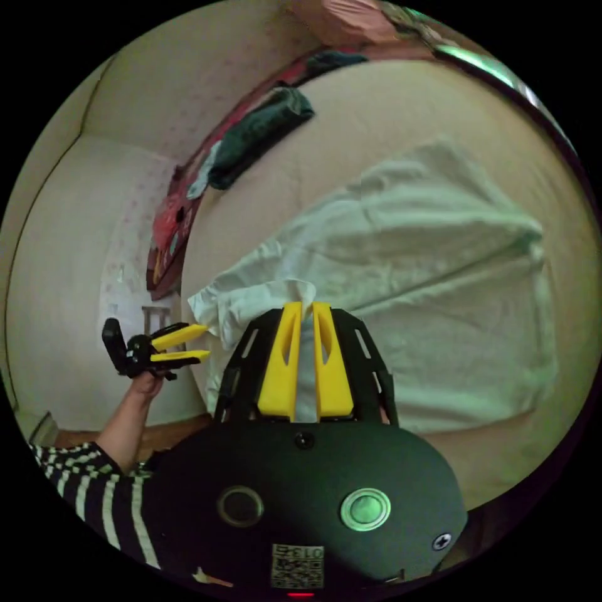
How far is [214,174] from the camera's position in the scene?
300 millimetres

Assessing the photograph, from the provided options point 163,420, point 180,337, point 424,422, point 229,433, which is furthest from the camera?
point 163,420

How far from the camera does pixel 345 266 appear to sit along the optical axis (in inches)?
6.03

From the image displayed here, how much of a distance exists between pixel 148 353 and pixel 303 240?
0.30 meters

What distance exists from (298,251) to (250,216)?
137 millimetres

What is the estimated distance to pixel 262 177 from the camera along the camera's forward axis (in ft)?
0.83

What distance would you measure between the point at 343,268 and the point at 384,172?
0.11 meters

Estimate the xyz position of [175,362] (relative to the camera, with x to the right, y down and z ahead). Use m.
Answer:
(-0.199, 0.091, 0.227)

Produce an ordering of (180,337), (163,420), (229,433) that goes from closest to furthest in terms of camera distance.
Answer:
1. (229,433)
2. (180,337)
3. (163,420)

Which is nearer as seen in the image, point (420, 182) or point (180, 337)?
point (420, 182)

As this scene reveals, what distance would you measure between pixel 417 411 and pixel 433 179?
0.640 feet

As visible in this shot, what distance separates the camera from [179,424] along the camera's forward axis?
3.804 feet

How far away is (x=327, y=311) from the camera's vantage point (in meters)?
0.11

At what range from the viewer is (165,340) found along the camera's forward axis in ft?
0.80

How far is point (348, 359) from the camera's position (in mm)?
77

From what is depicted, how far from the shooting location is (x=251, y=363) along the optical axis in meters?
0.07

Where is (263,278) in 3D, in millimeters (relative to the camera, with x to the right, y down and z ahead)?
(-49, -34, 221)

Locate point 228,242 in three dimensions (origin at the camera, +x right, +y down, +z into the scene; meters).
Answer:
(-0.133, -0.113, 0.290)

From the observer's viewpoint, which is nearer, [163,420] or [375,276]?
[375,276]

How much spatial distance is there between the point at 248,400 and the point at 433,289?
0.13m

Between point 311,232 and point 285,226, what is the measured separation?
4.3 cm

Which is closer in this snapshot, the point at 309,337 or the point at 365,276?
the point at 365,276

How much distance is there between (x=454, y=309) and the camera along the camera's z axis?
0.10 meters
